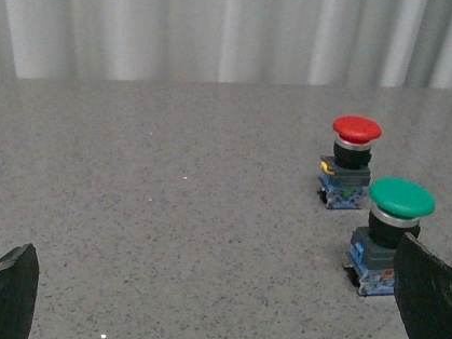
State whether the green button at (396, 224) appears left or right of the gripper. right
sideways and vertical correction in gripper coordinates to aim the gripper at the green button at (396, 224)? right by 5.2 inches, then down by 3.7 inches
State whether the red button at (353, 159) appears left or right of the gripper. right
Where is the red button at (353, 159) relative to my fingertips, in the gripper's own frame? right by 5.7 inches, then down by 4.2 inches, then forward by 9.2 inches
